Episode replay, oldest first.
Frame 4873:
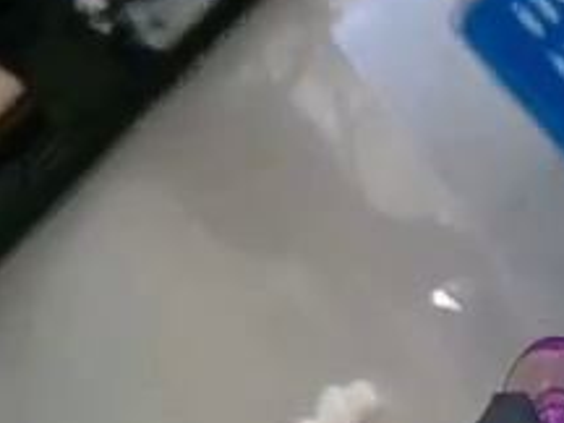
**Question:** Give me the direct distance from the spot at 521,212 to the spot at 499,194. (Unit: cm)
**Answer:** 1.2

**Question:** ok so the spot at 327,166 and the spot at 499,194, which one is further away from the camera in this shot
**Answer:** spot at 327,166

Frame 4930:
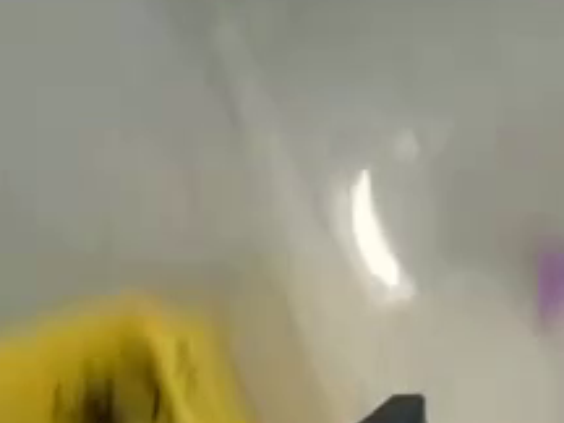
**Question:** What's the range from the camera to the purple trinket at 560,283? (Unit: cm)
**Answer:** 24.5

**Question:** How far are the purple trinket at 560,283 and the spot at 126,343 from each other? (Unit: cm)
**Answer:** 13.7

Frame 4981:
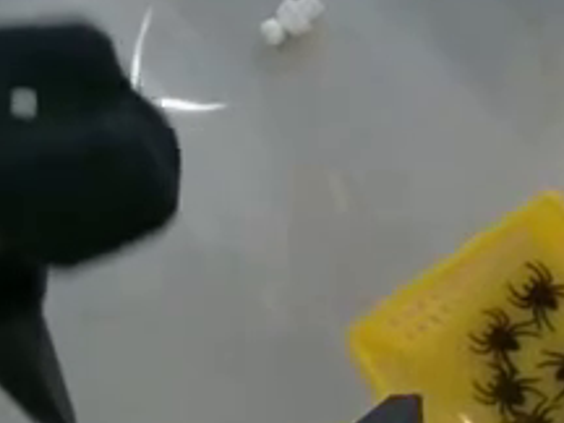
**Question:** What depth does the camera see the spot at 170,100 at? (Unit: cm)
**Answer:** 49.0

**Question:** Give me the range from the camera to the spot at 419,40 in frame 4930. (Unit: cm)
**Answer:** 25.2

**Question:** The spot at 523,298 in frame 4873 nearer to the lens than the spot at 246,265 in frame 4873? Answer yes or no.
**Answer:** yes

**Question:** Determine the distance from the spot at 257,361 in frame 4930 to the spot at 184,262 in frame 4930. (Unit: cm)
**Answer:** 3.8

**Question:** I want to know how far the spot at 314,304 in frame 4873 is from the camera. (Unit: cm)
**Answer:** 34.8

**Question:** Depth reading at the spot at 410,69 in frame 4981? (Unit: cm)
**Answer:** 45.0

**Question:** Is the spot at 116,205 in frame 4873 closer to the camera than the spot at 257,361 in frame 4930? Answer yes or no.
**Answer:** no

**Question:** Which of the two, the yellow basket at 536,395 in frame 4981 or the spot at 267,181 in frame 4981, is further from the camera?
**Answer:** spot at 267,181 in frame 4981

